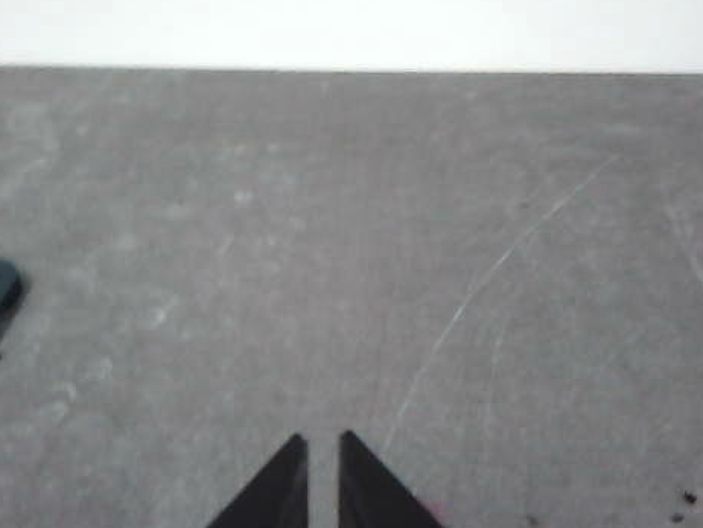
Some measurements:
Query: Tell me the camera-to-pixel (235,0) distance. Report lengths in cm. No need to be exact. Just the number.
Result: 66
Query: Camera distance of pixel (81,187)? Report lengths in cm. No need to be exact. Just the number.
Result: 46
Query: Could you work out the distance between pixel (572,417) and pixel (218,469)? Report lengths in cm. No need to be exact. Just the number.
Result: 15
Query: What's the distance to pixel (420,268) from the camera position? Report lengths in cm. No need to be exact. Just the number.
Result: 39
